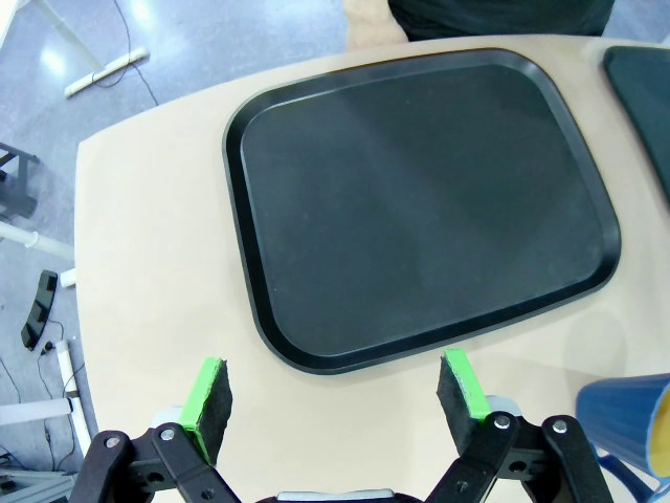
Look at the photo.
Input: Please report the distance between the lens and the surface at column 293, row 474. Reply in plain English.
Output: The depth of the surface at column 293, row 474 is 27.8 centimetres.
Input: Ranking the surface at column 405, row 369 and the surface at column 29, row 201 by distance from the camera, which comes out farther? Reply in plain English.
Output: Of the surface at column 405, row 369 and the surface at column 29, row 201, the one with the larger depth is the surface at column 29, row 201.
Input: I want to know how far the surface at column 610, row 411 is from the surface at column 405, row 369. Reply in plain English.
Output: The 3D distance between the surface at column 610, row 411 and the surface at column 405, row 369 comes to 17.2 centimetres.
Input: Work out how much farther the surface at column 610, row 411 lies from the camera than the surface at column 548, row 432 does. Reply in plain English.
Output: The range offset of the surface at column 610, row 411 beyond the surface at column 548, row 432 is 13.0 centimetres.
Input: Range to the surface at column 168, row 215? Reply in plain English.
Output: The distance from the camera to the surface at column 168, row 215 is 33.2 centimetres.
Input: Tell me the distance between the surface at column 293, row 474 and the surface at column 605, row 437. Reply in plain English.
Output: Measured in 3D, the distance from the surface at column 293, row 474 to the surface at column 605, row 437 is 25.6 centimetres.
Input: what is distance of the surface at column 605, row 437 to the camera
Reply in plain English.
Output: The surface at column 605, row 437 lies at roughly 21.9 centimetres from the camera.
